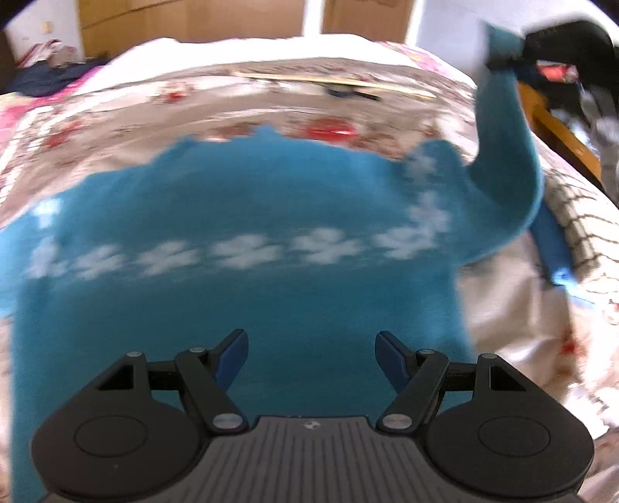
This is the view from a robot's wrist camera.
At which pixel can you see a blue fleece sweater, and how far away, in cm? It may not be in the frame, in which case answer "null".
(271, 217), 26.4 centimeters
Range to the long wooden stick, in cm? Leave out the unit. It may not be in the frame, in which case answer "null".
52.4
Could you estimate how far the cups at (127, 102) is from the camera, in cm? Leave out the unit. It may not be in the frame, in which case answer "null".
null
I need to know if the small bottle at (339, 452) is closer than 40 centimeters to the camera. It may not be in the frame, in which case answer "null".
null
Any flowered bedspread in view?
yes
